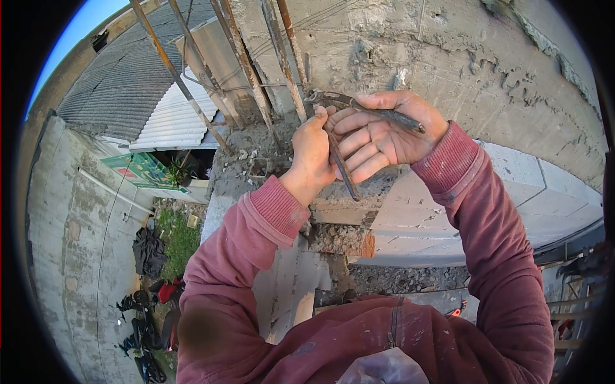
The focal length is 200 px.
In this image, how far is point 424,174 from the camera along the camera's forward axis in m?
0.19

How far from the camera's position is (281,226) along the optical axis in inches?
9.12

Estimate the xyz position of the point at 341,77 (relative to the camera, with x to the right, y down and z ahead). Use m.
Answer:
(0.040, -0.197, 0.281)

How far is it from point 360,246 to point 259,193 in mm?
474

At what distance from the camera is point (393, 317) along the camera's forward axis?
24.4cm

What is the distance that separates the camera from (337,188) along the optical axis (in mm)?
397

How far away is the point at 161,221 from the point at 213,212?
487.8 centimetres

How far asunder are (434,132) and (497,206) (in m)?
0.12

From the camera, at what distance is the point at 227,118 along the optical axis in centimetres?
40.3

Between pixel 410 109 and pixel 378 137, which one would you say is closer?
pixel 410 109

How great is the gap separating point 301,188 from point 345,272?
0.38m

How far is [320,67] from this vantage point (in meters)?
0.27

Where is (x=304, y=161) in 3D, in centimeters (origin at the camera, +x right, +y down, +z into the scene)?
(-1.5, -4.0, 22.4)

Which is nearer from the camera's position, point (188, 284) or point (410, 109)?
point (410, 109)

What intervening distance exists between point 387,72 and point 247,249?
0.33 m

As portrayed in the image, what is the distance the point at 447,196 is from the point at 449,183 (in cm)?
1.5

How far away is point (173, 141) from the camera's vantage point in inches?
61.87

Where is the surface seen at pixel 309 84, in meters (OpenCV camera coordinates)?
(-0.013, -0.194, 0.301)

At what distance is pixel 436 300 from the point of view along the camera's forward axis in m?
1.10

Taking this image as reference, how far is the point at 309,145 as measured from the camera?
8.74 inches

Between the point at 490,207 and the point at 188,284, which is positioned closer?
the point at 490,207
